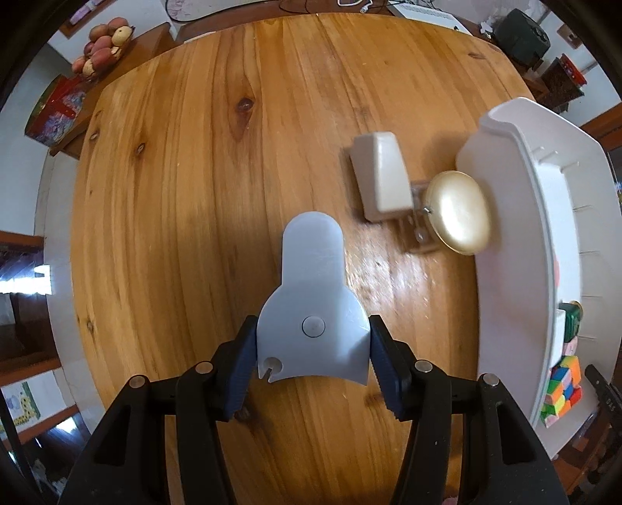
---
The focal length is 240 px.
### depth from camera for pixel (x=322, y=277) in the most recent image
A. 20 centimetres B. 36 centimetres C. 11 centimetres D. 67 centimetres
C. 11 centimetres

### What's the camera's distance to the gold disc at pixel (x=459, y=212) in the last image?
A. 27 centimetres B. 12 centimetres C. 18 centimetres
B. 12 centimetres

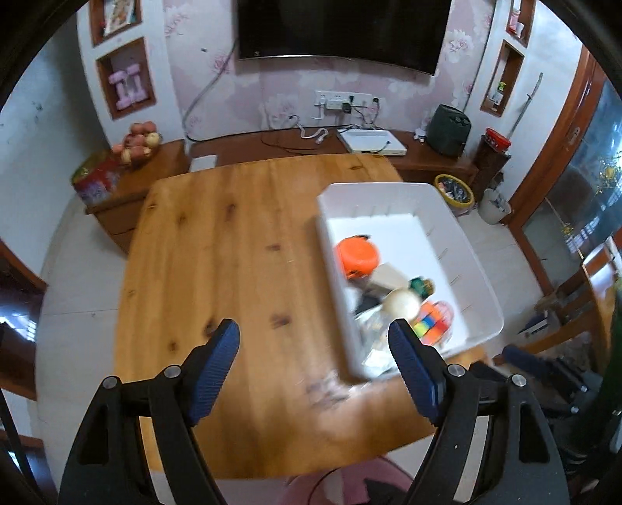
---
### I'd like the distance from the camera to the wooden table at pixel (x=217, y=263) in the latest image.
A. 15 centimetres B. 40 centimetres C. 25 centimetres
B. 40 centimetres

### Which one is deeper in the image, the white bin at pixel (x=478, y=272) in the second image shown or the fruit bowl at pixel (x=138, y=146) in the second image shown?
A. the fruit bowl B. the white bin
A. the fruit bowl

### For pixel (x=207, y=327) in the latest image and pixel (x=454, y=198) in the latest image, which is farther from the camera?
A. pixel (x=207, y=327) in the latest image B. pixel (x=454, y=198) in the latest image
B. pixel (x=454, y=198) in the latest image

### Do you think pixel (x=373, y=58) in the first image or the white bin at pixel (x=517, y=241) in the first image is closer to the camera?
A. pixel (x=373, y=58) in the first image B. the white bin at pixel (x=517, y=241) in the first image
B. the white bin at pixel (x=517, y=241) in the first image

